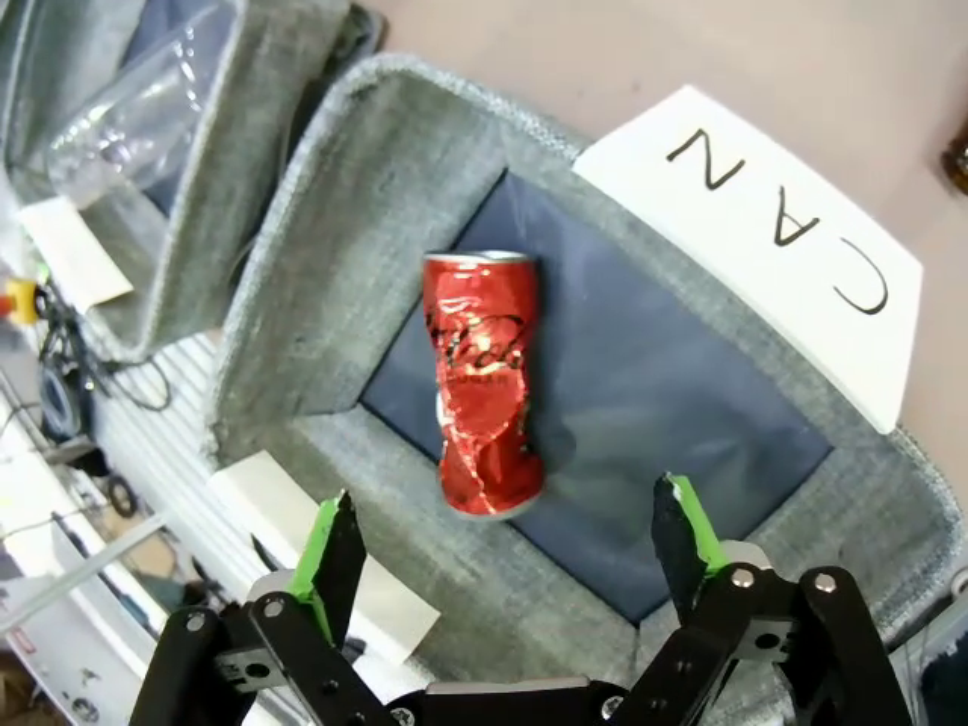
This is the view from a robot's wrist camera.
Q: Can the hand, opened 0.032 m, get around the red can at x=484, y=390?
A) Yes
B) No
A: B)
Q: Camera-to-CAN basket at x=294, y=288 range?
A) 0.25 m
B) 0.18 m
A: A)
